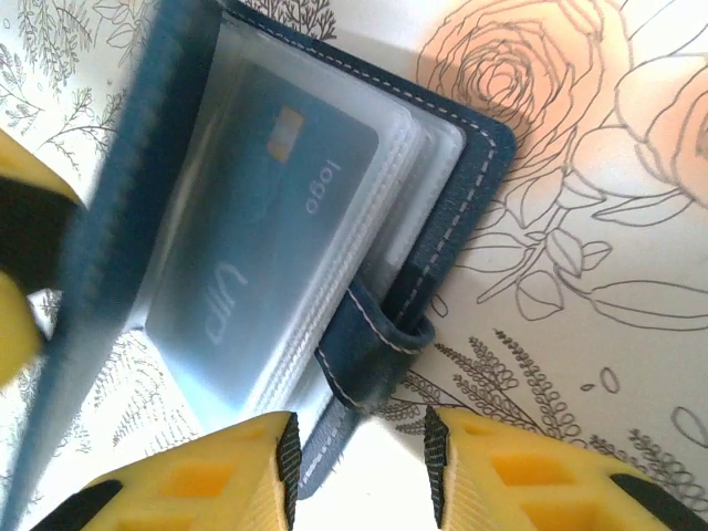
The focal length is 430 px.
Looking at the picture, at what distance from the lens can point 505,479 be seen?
0.071 m

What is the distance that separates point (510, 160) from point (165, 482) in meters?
0.080

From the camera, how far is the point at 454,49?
89mm

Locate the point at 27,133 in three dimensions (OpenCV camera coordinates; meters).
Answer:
(-0.156, -0.062, 0.202)

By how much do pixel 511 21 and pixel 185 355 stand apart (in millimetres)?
113

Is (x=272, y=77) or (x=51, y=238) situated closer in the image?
(x=51, y=238)

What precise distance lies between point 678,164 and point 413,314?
53mm

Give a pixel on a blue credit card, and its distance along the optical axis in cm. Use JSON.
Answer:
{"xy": [260, 221], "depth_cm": 10.2}

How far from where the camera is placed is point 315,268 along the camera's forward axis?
92 millimetres

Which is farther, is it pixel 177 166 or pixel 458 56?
pixel 177 166

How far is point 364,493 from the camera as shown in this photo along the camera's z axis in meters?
0.108

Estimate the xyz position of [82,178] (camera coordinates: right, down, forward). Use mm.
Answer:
(-113, -36, 176)

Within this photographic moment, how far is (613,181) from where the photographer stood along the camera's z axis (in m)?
0.075

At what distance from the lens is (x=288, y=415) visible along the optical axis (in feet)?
0.281

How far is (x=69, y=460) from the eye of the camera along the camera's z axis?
0.199m

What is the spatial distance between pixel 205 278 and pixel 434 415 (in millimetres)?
68

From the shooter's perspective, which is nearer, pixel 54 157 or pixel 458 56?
pixel 458 56

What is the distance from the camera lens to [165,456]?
7.0 cm
